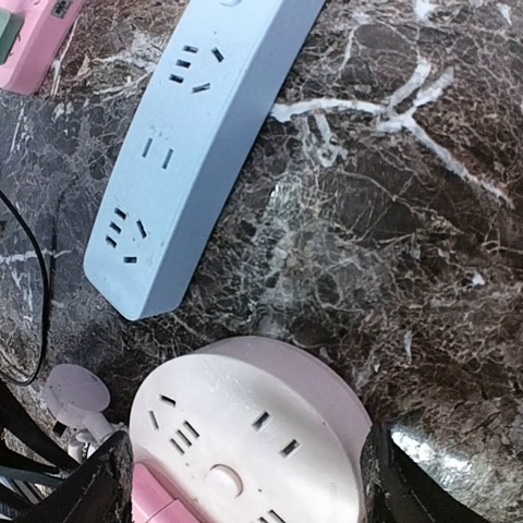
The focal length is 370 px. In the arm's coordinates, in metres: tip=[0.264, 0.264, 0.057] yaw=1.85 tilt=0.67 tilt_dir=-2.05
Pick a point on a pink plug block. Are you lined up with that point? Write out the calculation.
Pink plug block: pixel (150, 498)
Where the gripper would land, going straight down: (275, 428)
Error right in the image ≈ -0.053 m
Error up in the image ≈ -0.045 m
Image right, in the arm's axes = (cos(yaw), sin(yaw)) = (cos(1.85), sin(1.85)) = (-0.276, 0.961)
Image up, in the arm's axes = (-sin(yaw), cos(yaw)) = (-0.961, -0.276)
Move = error right · image right + error up · image up = -0.053 · (-0.276, 0.961) + (-0.045) · (-0.961, -0.276) = (0.058, -0.039) m
Goal = tip + move = (0.264, 0.264) + (0.058, -0.039) = (0.322, 0.225) m
Length of the move = √(0.058² + (-0.039)²) = 0.070 m
Lined up (within 0.02 m)? 0.070 ≥ 0.02, so no
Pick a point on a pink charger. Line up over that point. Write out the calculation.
Pink charger: pixel (49, 19)
Where the gripper would land, going straight down: (275, 428)
Error right in the image ≈ -0.168 m
Error up in the image ≈ 0.221 m
Image right, in the arm's axes = (cos(yaw), sin(yaw)) = (cos(1.85), sin(1.85)) = (-0.276, 0.961)
Image up, in the arm's axes = (-sin(yaw), cos(yaw)) = (-0.961, -0.276)
Move = error right · image right + error up · image up = -0.168 · (-0.276, 0.961) + 0.221 · (-0.961, -0.276) = (-0.166, -0.222) m
Goal = tip + move = (0.264, 0.264) + (-0.166, -0.222) = (0.098, 0.042) m
Length of the move = √((-0.166)² + (-0.222)²) = 0.277 m
Lined up to begin with (within 0.02 m)? 0.277 ≥ 0.02, so no
